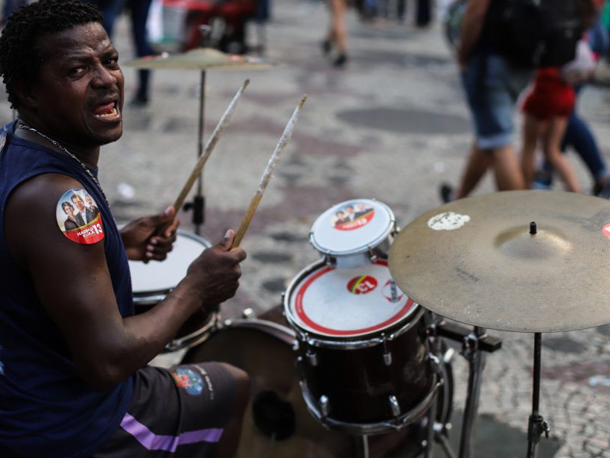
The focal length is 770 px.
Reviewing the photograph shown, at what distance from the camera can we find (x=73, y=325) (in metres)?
1.59

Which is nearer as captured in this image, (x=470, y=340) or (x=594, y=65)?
(x=470, y=340)

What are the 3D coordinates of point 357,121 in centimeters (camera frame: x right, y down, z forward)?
(51, -105, 752)

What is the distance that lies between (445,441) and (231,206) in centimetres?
280

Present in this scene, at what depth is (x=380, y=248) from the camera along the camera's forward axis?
223 centimetres

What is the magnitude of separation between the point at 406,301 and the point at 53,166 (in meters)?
1.02

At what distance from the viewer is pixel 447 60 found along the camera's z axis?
448 inches

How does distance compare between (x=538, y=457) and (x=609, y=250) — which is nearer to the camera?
(x=609, y=250)

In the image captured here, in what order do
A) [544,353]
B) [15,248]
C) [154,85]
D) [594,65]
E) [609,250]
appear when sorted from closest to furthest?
1. [15,248]
2. [609,250]
3. [544,353]
4. [594,65]
5. [154,85]

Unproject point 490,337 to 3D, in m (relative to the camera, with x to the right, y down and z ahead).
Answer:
(0.55, 0.32, 2.29)

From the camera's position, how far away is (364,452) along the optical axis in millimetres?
2357

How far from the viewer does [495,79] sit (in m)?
4.23

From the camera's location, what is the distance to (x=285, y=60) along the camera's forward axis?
10.1 metres

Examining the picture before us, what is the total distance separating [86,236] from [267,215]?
3487 millimetres

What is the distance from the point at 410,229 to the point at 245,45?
8.39 meters

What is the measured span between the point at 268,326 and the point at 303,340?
35 cm

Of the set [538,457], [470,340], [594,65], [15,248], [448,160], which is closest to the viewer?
[15,248]

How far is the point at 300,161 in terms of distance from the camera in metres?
6.16

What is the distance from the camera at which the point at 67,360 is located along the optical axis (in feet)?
5.65

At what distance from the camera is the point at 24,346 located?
170 centimetres

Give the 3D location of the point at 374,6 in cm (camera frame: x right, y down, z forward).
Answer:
(140, -448, 1553)

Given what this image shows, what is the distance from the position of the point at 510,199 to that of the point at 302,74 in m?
7.43

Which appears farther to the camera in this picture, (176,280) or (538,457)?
(538,457)
